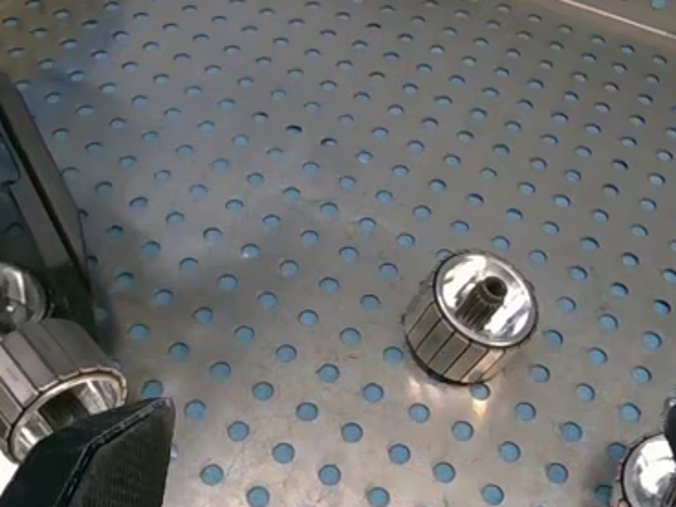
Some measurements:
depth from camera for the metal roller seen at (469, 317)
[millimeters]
About 212 millimeters
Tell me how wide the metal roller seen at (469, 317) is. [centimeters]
About 3.4 centimeters
